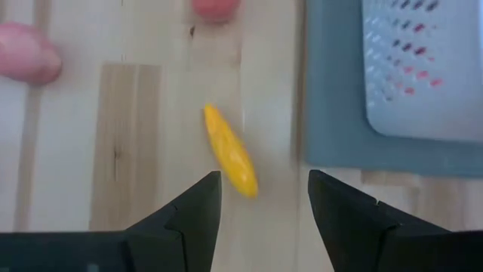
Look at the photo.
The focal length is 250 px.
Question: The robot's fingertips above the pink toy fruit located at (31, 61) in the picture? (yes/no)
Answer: no

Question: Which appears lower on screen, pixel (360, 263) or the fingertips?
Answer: pixel (360, 263)

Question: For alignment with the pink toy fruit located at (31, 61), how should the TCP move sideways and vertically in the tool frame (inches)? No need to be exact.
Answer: left by 5 in / up by 2 in

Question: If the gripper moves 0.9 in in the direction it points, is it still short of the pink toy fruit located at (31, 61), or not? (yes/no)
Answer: yes

